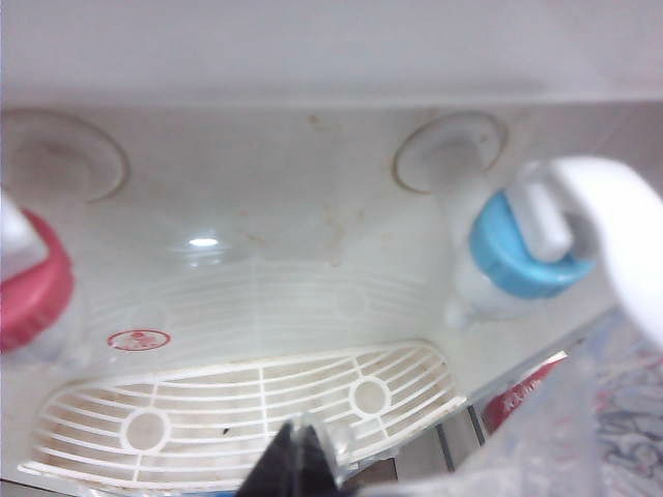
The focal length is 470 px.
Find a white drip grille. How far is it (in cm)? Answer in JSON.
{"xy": [259, 404], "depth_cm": 26.4}
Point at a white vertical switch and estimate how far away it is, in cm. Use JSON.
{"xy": [611, 217], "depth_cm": 7.3}
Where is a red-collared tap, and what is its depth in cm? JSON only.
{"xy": [31, 285], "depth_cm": 7.6}
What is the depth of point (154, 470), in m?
0.240
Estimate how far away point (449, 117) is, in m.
0.125
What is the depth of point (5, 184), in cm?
11.2
